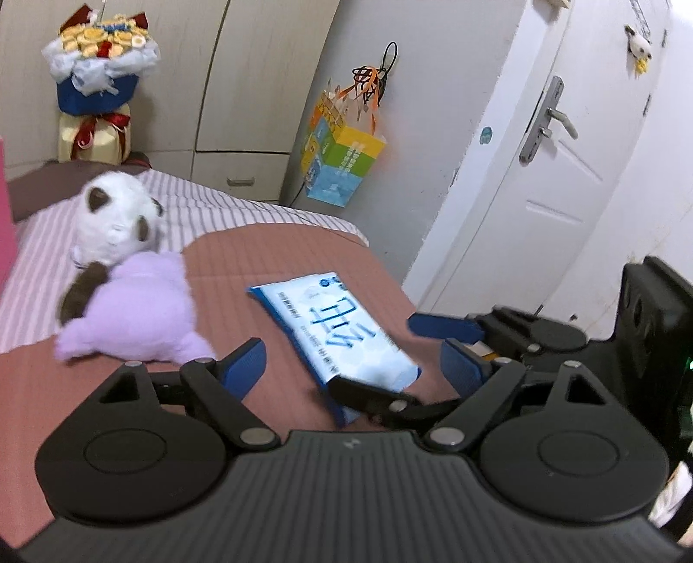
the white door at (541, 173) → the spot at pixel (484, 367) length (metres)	0.77
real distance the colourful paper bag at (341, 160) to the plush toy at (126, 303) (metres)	0.59
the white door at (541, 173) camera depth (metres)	0.68
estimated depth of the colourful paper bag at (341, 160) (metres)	0.68
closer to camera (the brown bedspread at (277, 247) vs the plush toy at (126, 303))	plush toy
